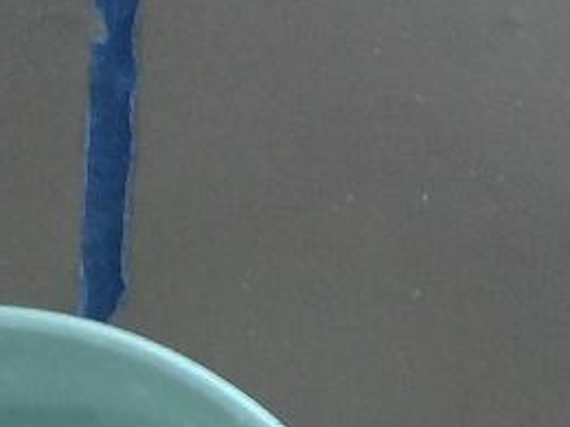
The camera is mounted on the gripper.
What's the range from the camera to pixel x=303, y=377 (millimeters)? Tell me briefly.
Along the camera's viewing axis, pixel x=303, y=377 is 201 millimeters out.
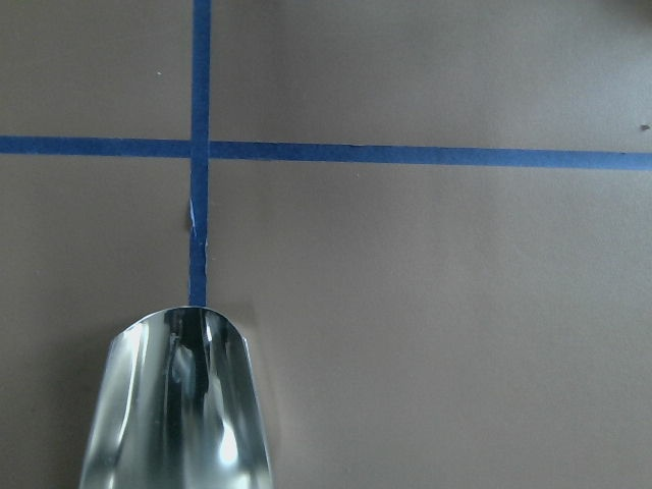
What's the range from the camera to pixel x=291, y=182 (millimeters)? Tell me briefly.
Along the camera's viewing axis, pixel x=291, y=182 is 272 millimeters out.
